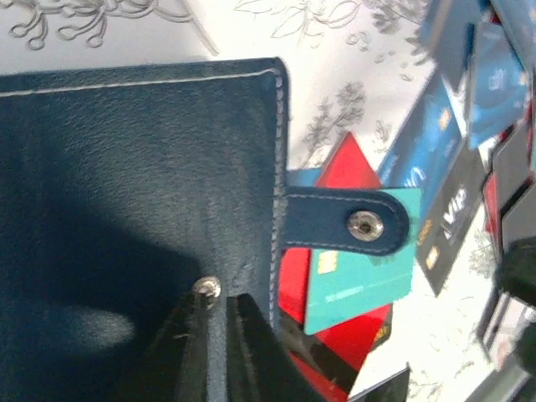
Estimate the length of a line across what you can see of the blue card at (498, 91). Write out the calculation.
Real size ≈ 6.6 cm
Opposite edges: (498, 25), (498, 133)
Size in pixels = 133 - 25 = 108 px
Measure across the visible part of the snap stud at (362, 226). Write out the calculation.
Real size ≈ 1.0 cm
Opposite edges: (348, 226), (383, 226)
Size in pixels = 383 - 348 = 35 px
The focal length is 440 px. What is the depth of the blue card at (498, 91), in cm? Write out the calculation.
Distance = focal length × real size / size in pixels = 440 × 6.6 / 108 = 26.9 cm
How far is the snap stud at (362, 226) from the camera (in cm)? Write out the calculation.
Distance = focal length × real size / size in pixels = 440 × 1.0 / 35 = 12.6 cm
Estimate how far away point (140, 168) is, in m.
0.083
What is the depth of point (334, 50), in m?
0.161
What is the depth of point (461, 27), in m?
0.224
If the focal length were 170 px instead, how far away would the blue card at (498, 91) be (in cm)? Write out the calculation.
Distance = focal length × real size / size in pixels = 170 × 6.6 / 108 = 10.4 cm
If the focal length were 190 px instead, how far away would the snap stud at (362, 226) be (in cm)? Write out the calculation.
Distance = focal length × real size / size in pixels = 190 × 1.0 / 35 = 5.4 cm
